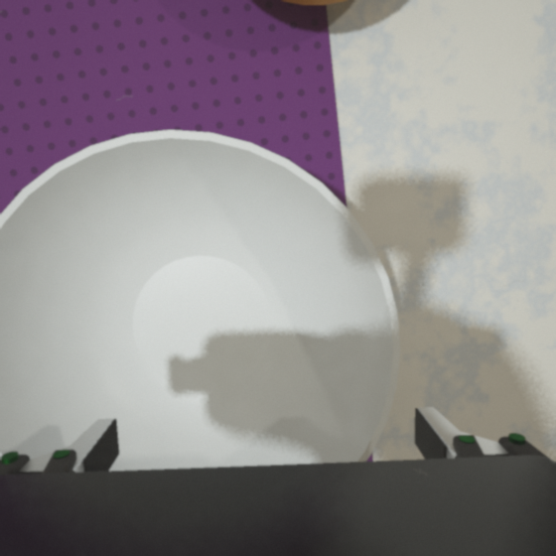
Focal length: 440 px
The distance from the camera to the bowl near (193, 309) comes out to 235 millimeters.
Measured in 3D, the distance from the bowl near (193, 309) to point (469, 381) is 162 millimeters.
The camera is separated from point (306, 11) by 221 millimeters.
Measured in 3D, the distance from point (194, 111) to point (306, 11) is 76 millimeters.
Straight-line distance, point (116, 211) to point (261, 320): 92 millimeters.
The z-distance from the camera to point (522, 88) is 230 millimeters.
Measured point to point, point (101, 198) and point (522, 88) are 221 millimeters apart.
